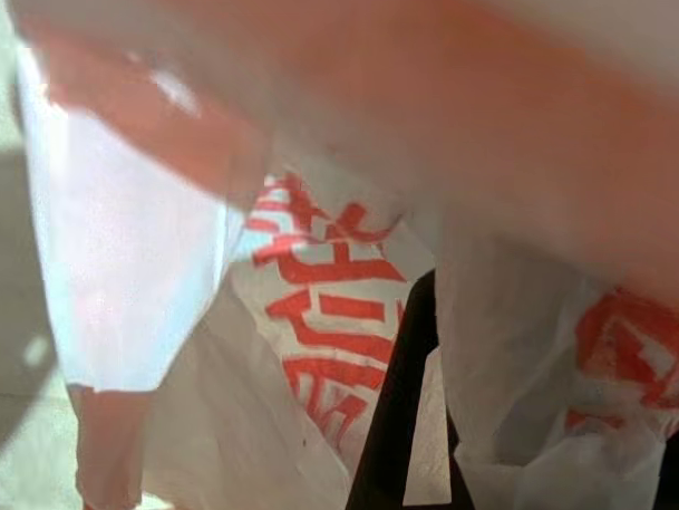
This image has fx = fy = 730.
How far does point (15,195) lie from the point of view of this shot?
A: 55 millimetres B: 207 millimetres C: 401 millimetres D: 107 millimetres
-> C
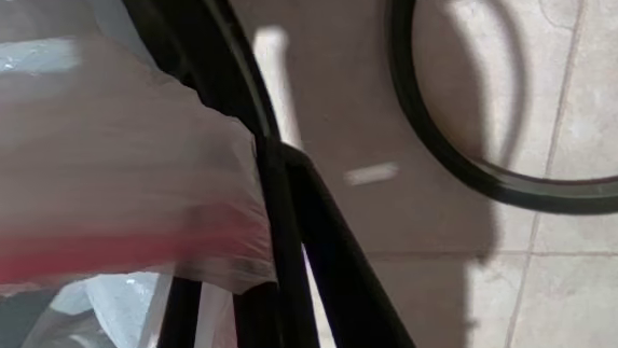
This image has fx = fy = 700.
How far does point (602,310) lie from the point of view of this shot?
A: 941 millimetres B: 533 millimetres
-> B
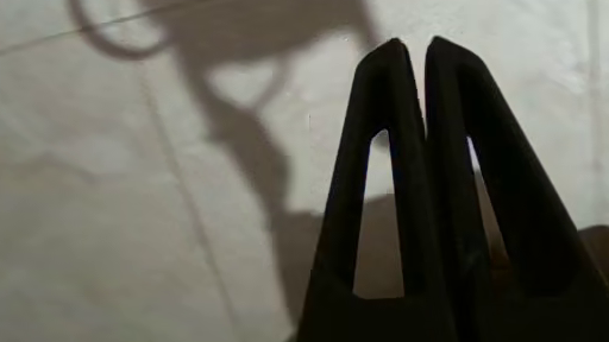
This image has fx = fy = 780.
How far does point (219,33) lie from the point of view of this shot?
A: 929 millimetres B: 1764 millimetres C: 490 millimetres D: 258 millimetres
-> C
